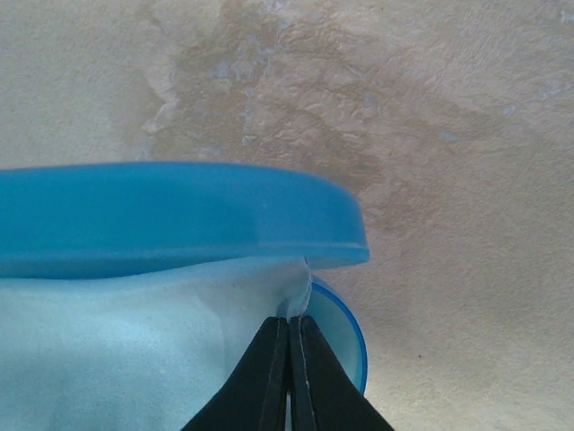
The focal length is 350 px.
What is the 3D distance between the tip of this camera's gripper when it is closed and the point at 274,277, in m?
0.017

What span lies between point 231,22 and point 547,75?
98 millimetres

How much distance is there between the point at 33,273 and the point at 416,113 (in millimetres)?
131

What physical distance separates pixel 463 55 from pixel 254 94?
6.5 cm

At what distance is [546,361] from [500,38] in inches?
3.95

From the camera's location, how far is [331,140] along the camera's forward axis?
112 mm

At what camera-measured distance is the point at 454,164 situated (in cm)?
10.8

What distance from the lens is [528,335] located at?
0.109 m

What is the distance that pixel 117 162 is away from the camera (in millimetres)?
120

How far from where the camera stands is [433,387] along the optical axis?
0.370 feet

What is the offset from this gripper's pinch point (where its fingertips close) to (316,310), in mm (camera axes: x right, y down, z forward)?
(8, -3, 13)

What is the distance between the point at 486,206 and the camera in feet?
0.353

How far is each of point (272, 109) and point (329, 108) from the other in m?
0.018

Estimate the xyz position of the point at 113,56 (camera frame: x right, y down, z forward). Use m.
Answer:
(-0.059, -0.053, 0.118)

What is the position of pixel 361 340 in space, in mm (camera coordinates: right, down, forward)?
(23, 39, 108)

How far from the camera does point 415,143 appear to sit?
109 mm

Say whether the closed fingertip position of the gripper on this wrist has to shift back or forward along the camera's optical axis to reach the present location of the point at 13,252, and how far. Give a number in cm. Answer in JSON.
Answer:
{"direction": "back", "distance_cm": 4.8}

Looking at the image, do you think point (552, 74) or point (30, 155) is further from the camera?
point (30, 155)

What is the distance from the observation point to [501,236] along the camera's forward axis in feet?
0.353

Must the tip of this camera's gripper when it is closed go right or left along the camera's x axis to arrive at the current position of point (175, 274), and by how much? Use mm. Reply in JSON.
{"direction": "left", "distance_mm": 34}

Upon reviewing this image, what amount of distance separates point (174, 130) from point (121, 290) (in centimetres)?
5.4

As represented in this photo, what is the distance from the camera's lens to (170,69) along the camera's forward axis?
116 millimetres

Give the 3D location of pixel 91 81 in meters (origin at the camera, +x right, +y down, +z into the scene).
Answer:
(-0.067, -0.045, 0.119)
